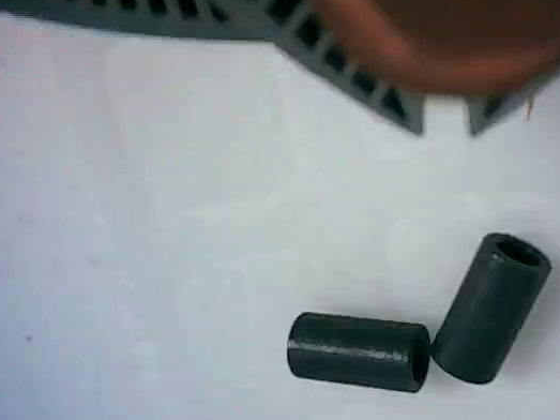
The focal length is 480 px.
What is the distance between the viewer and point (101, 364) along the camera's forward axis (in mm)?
200

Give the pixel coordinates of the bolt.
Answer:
(459, 17)

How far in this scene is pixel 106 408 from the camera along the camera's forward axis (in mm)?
199

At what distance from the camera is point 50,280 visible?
20.3 centimetres

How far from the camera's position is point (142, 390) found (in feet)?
0.648

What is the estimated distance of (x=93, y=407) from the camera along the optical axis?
19.9 cm

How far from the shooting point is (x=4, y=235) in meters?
0.202
